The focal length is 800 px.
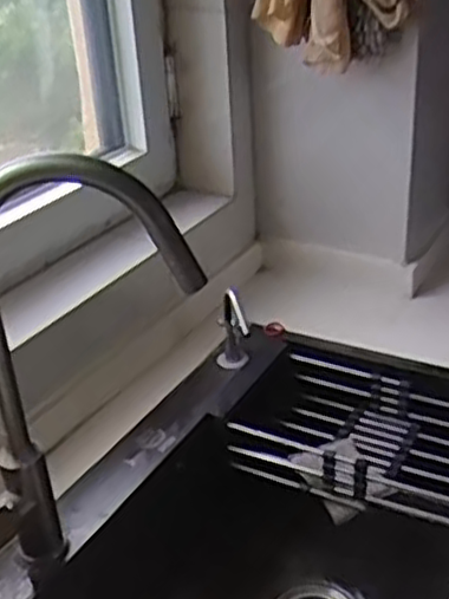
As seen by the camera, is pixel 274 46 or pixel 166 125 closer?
pixel 274 46

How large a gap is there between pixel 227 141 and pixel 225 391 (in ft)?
1.577

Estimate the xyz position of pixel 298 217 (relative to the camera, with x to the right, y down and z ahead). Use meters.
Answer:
(0.133, -0.147, 1.434)

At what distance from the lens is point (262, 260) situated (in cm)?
151.6

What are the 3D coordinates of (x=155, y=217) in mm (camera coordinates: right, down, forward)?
(-57, -68, 678)

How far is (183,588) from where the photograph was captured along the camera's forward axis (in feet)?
4.421

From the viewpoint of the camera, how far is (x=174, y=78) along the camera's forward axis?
1351 millimetres

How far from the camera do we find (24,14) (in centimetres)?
110.8

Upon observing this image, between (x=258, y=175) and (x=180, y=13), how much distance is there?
297mm

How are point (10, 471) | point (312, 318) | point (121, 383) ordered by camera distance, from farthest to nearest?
1. point (312, 318)
2. point (121, 383)
3. point (10, 471)

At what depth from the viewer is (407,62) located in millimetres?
1247

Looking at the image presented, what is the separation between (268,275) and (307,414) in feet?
1.221

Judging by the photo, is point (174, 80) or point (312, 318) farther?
point (312, 318)

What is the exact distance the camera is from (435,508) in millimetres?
988

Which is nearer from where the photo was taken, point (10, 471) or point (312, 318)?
point (10, 471)

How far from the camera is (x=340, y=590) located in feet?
3.567

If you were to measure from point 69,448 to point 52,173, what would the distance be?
530 millimetres

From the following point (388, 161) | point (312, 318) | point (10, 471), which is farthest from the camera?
point (312, 318)

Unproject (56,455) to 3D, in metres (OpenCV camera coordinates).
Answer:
(-0.224, 0.209, 1.086)

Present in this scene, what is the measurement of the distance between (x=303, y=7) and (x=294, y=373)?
1.796ft

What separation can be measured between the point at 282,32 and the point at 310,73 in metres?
0.074

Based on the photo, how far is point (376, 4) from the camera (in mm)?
1142

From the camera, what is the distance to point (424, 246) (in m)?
1.390
